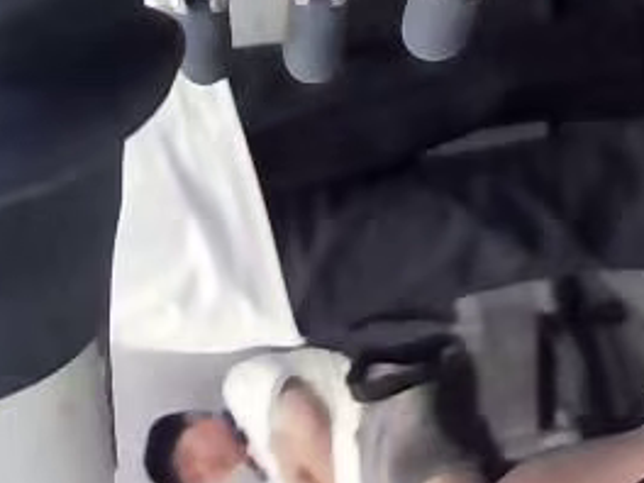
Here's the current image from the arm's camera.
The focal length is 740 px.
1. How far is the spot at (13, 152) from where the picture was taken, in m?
0.068 meters
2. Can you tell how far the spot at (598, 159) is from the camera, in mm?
915 millimeters
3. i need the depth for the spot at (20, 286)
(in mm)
101 millimeters
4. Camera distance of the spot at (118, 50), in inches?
2.8 inches
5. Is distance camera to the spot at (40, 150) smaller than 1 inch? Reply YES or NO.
NO
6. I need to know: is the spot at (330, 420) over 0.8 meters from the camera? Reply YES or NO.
YES
